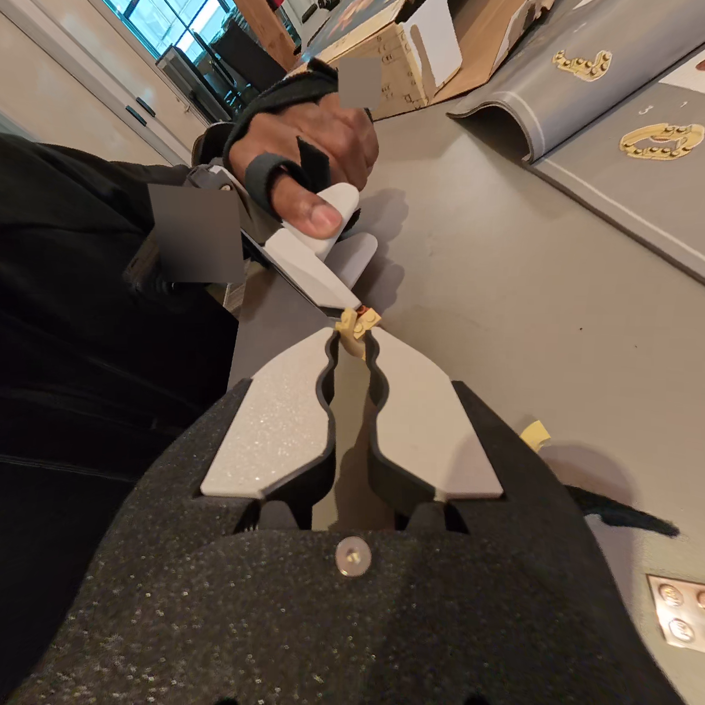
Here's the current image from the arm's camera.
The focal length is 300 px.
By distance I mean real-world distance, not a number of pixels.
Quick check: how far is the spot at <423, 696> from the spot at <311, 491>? 0.041 metres
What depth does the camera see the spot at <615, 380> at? 0.122 metres
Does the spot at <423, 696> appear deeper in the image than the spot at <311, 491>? No
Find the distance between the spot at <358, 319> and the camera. 0.149 metres
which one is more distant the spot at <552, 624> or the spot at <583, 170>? The spot at <583, 170>
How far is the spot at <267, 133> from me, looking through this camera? 0.176 metres
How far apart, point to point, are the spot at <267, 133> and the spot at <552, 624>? 0.230 metres
